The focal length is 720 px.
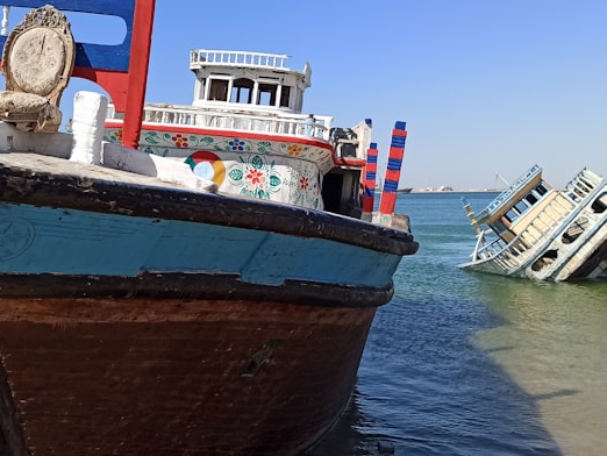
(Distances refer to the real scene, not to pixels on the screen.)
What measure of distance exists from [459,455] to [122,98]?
5.14 metres

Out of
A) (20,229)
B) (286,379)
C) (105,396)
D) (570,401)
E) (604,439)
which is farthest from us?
(570,401)

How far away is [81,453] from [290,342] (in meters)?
1.67

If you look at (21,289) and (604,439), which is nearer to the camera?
(21,289)

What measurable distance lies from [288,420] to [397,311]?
41.9 ft

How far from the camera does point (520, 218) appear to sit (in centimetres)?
2652

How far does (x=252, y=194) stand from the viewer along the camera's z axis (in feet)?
23.3

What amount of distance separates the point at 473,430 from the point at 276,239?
4.94 metres

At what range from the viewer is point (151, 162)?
15.2 feet

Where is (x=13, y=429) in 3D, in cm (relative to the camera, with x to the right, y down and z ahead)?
(-165, 115, 394)

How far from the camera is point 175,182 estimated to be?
4.50m

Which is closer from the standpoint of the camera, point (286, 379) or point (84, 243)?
point (84, 243)

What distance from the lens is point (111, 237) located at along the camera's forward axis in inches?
148

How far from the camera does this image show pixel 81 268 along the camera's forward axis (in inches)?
148

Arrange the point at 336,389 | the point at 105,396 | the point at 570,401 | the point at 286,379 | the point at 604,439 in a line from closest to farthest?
1. the point at 105,396
2. the point at 286,379
3. the point at 336,389
4. the point at 604,439
5. the point at 570,401

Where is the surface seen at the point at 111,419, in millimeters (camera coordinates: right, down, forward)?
(-1188, 1179, 4328)

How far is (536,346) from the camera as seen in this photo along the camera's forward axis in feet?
47.1

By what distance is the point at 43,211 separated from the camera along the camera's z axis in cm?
346

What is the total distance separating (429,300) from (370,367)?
9.75 metres

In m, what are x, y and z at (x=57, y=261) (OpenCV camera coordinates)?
(-1.29, 0.17, 3.66)

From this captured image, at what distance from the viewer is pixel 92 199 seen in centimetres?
355

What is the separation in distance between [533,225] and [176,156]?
2111 centimetres

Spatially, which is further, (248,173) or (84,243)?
(248,173)
